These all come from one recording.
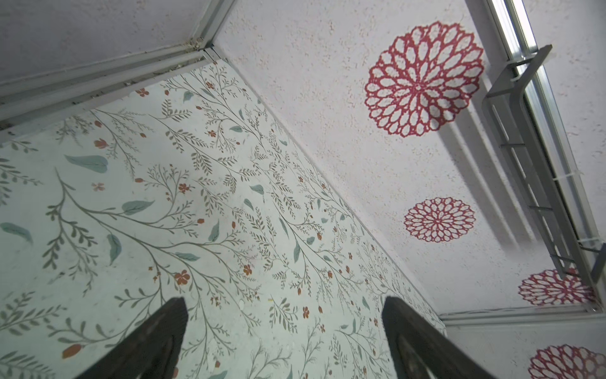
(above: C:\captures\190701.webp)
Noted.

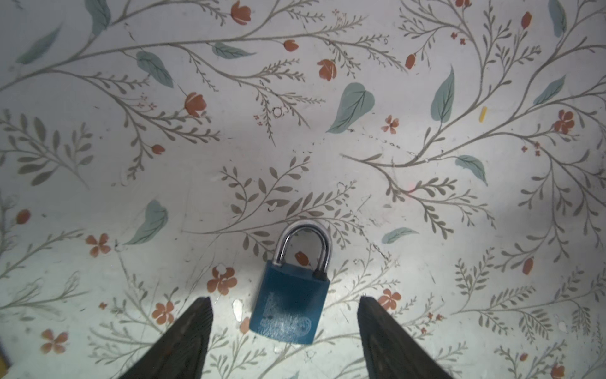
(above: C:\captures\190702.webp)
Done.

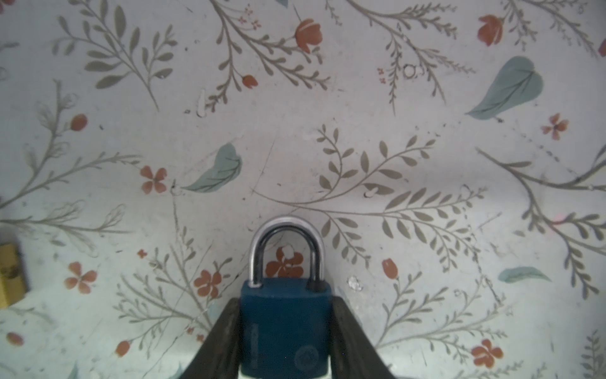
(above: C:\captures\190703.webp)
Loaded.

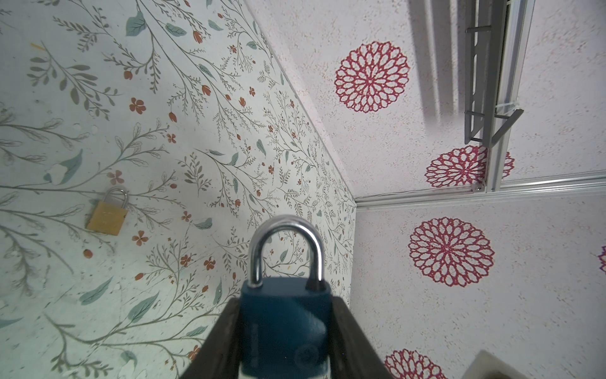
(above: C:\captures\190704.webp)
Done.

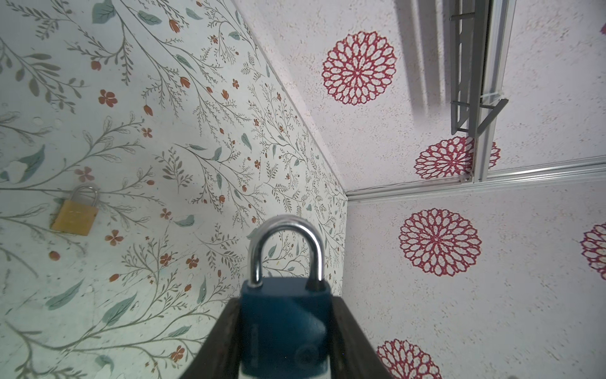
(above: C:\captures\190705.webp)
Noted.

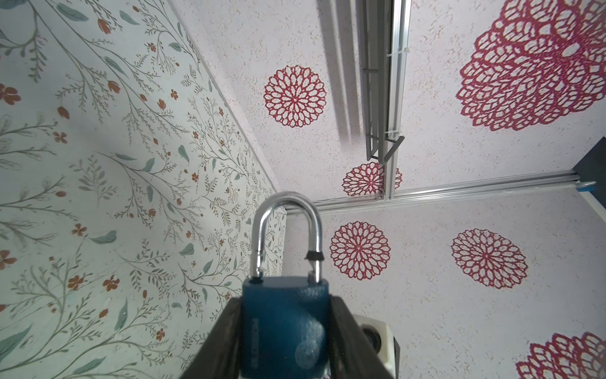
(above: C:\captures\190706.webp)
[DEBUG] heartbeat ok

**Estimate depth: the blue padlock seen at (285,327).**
From the lens, the blue padlock seen at (285,327) is about 85 mm away.

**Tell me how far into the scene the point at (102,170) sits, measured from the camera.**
The estimated depth of the point at (102,170) from the camera is 256 mm.

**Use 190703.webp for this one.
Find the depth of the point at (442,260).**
Relative to the camera, the point at (442,260) sits at a depth of 97 mm.

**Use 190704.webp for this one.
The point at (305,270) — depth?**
The camera is separated from the point at (305,270) by 478 mm.

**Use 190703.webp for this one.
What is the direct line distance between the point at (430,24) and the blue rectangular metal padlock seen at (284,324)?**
A straight line from the point at (430,24) to the blue rectangular metal padlock seen at (284,324) would be 130 mm long.

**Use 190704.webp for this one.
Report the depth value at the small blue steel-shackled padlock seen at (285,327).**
The camera depth at the small blue steel-shackled padlock seen at (285,327) is 82 mm.

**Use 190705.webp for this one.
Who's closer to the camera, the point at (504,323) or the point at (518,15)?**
Between the point at (504,323) and the point at (518,15), the one closer to the camera is the point at (518,15).

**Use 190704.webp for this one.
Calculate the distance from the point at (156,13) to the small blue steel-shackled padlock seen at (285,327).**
The vector from the point at (156,13) to the small blue steel-shackled padlock seen at (285,327) has a length of 359 mm.

